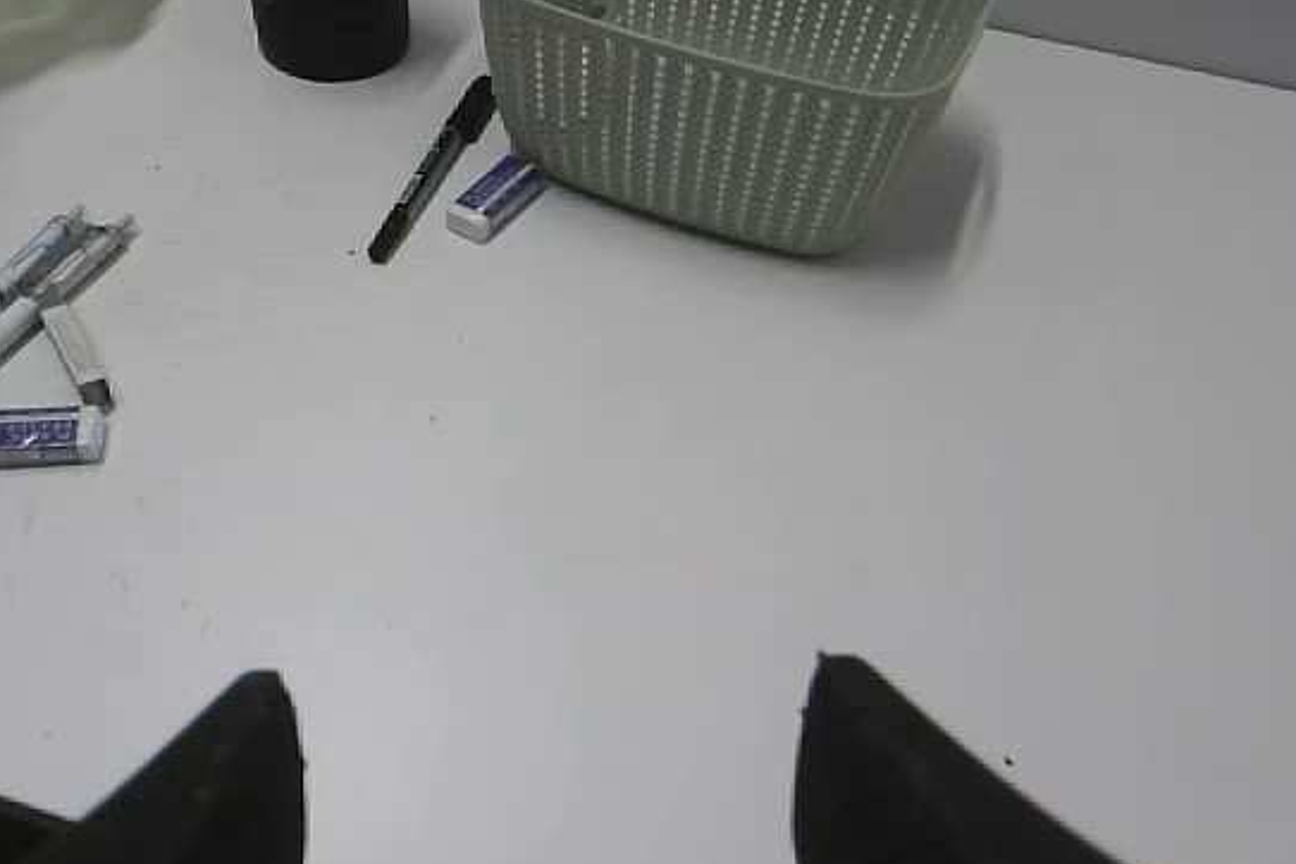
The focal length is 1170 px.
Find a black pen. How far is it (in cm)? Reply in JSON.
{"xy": [464, 125], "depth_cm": 55.7}
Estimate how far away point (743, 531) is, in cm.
42.2
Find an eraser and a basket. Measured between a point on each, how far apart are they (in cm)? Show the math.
Eraser: pixel (41, 435), depth ~ 42.2 cm
Basket: pixel (745, 110), depth ~ 45.9 cm
Difference in the image plane ~ 28.8 cm
Depth difference = 45.9 - 42.2 = 3.7 cm
Distance = sqrt(difference in the image plane**2 + depth difference**2) = sqrt(28.8**2 + 3.7**2) = 29.0 cm
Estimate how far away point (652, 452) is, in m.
0.44
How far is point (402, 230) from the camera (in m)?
0.51
